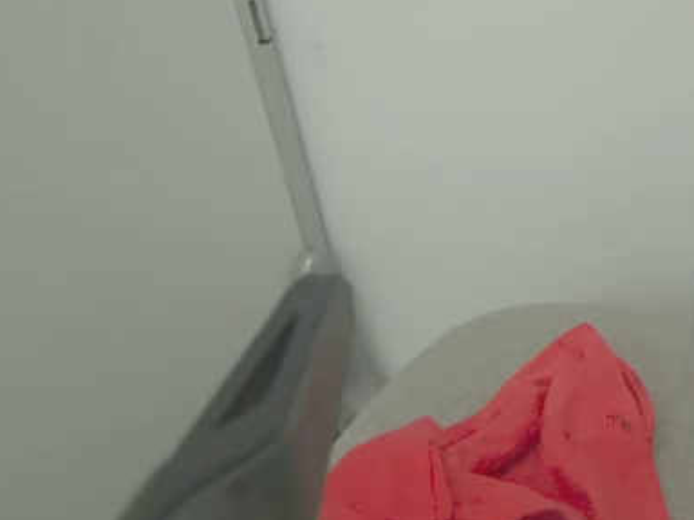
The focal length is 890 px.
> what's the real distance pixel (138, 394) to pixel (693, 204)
Straight line: 43.0 cm.
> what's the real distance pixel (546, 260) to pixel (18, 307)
Straight line: 37.7 cm.
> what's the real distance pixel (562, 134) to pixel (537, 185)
Straight line: 5.3 cm.
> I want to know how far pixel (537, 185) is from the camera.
Approximately 68.8 cm.
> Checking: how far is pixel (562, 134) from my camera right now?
Roughly 65.2 cm.
